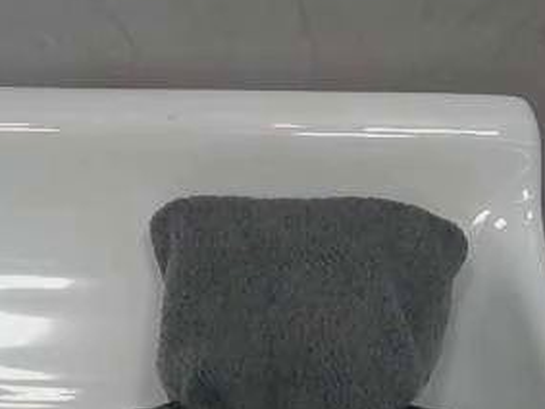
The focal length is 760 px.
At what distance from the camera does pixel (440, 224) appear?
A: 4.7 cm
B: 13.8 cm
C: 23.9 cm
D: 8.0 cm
C
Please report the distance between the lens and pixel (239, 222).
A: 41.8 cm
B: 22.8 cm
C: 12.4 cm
B
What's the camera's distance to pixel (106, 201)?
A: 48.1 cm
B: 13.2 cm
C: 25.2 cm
C
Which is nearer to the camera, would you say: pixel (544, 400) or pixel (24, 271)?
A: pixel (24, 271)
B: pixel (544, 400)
B
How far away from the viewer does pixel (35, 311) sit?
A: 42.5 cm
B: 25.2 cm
B
